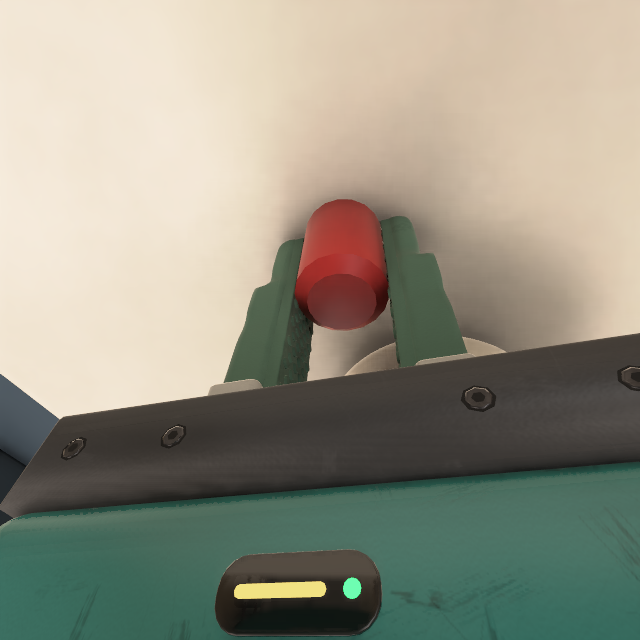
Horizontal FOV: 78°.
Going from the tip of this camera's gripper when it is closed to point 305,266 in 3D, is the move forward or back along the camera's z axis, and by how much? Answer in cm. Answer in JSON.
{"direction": "back", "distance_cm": 3.9}

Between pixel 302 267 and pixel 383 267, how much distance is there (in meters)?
0.02

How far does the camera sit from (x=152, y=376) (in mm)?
204

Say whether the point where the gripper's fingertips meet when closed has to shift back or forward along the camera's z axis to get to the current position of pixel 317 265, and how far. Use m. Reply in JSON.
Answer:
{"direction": "back", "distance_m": 0.041}

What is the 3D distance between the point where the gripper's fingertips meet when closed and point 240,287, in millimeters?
48

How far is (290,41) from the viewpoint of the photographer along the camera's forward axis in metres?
0.11

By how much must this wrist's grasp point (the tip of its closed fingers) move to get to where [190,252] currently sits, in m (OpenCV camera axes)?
(-0.062, -0.001, 0.006)

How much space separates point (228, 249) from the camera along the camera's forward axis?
154 millimetres

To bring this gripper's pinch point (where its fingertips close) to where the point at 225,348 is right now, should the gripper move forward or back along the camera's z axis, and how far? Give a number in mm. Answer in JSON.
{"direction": "forward", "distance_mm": 38}

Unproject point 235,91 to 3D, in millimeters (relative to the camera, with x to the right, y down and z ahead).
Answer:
(-26, -69, 119)

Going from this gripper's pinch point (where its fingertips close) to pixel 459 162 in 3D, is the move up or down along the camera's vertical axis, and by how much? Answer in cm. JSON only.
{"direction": "up", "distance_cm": 2.5}

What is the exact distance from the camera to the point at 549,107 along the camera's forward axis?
0.12 metres

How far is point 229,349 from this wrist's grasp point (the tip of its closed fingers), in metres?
0.08

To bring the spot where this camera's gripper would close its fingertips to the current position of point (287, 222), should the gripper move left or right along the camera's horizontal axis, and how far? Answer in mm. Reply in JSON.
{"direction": "left", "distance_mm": 22}

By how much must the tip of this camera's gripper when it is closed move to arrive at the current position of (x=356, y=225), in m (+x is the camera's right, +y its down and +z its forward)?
(0.001, -0.003, -0.028)

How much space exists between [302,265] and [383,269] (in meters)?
0.02

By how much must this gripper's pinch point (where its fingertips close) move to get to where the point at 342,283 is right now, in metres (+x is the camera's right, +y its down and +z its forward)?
(-0.004, 0.016, -0.041)

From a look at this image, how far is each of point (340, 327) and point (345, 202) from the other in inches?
1.79

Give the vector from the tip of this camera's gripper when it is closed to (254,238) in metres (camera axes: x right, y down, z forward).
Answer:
(-0.035, -0.005, 0.000)

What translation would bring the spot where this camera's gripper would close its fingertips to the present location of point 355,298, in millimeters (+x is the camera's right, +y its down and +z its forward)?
(0, 20, -38)
